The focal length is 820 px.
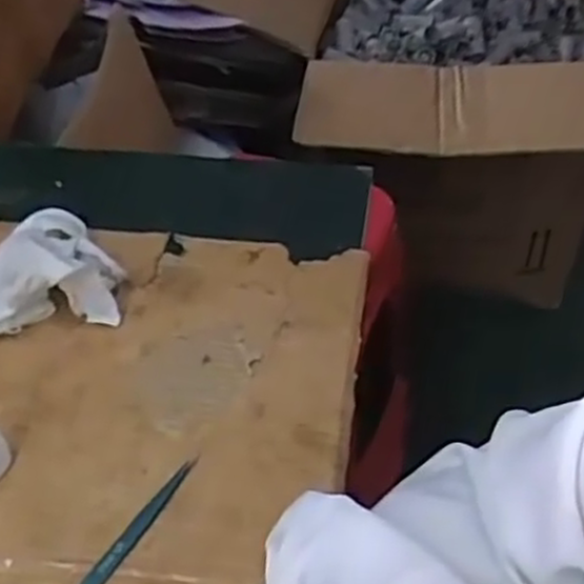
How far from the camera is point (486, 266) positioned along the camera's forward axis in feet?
5.183

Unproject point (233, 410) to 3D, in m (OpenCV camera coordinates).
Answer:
(-0.037, 0.075, 0.512)

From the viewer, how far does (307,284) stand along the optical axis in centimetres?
59.0

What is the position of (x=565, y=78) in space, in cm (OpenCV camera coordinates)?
(39.8, -31.1, 123.7)

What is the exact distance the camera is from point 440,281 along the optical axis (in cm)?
164.6

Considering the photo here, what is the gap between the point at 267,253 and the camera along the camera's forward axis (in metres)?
0.619

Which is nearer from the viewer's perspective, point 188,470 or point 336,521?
point 336,521

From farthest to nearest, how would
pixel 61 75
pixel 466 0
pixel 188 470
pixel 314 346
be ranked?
pixel 466 0, pixel 61 75, pixel 314 346, pixel 188 470

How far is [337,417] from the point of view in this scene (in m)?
0.515

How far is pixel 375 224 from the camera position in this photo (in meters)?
1.069

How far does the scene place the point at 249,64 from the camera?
1.347m

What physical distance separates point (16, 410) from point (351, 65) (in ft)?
3.196

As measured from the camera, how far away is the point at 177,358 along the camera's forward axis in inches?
21.38

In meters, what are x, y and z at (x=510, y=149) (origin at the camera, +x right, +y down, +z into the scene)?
(0.295, -0.191, 1.136)

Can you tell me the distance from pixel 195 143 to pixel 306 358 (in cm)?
86.5

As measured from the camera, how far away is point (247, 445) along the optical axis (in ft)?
1.610

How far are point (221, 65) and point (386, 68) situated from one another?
0.853 feet

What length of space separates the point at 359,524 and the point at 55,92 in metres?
0.808

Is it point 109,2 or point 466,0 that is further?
point 466,0

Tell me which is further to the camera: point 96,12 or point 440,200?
point 440,200

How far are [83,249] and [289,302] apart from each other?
0.151 meters

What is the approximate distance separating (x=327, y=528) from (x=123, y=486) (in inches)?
5.74

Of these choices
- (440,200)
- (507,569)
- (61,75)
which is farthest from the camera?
(440,200)
